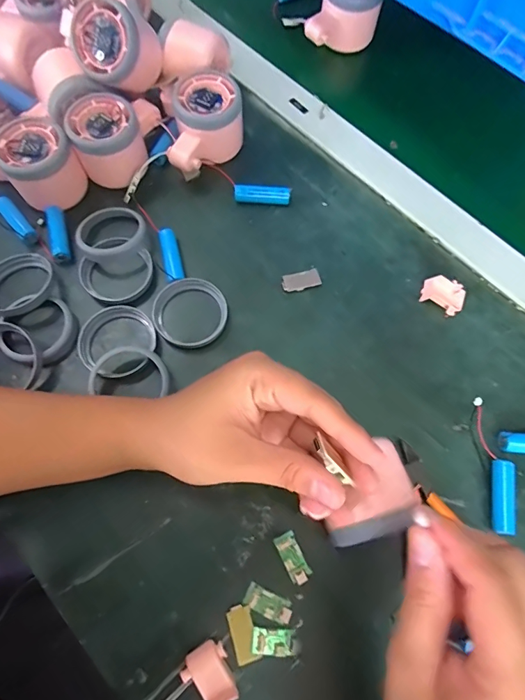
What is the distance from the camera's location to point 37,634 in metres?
0.333

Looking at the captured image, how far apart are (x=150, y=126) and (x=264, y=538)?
359 mm

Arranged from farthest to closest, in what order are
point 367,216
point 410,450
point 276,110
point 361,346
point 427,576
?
1. point 276,110
2. point 367,216
3. point 361,346
4. point 410,450
5. point 427,576

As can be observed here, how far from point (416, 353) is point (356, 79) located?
369 millimetres

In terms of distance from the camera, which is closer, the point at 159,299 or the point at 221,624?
the point at 221,624

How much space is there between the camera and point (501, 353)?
0.332 m

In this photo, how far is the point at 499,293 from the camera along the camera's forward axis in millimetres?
353

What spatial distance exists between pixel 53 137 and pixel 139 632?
14.56 inches

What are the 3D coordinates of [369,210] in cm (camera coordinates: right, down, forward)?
(9.7, -12.7, 37.4)

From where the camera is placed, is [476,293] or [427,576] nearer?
[427,576]

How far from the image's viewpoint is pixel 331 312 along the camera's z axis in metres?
0.343

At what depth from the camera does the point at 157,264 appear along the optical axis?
0.347 meters

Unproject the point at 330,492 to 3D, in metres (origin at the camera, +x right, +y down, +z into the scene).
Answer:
(0.032, 0.067, 0.192)

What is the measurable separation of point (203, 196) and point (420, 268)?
8.13 inches

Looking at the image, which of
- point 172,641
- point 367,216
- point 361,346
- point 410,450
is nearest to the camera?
point 172,641

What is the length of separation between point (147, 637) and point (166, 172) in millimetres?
371

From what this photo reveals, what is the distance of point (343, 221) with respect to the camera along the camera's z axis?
0.367 meters

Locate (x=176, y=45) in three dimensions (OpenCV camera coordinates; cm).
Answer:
(-7.6, -27.0, 36.5)

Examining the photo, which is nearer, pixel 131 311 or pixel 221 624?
pixel 221 624

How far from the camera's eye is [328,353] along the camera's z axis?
33.2cm

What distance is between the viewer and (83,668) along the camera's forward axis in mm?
325

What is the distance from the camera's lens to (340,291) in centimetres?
34.7

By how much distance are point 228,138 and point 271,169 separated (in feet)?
0.157
